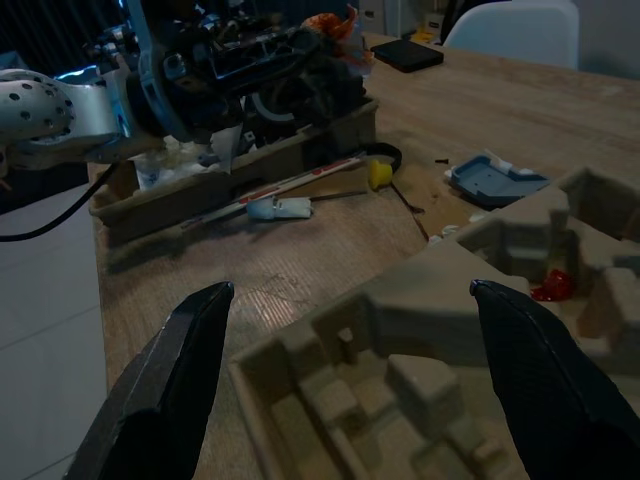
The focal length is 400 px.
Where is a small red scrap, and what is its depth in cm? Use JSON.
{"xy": [548, 292], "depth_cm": 26.4}
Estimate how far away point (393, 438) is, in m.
0.190
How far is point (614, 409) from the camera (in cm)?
6.3
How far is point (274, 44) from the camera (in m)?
0.292
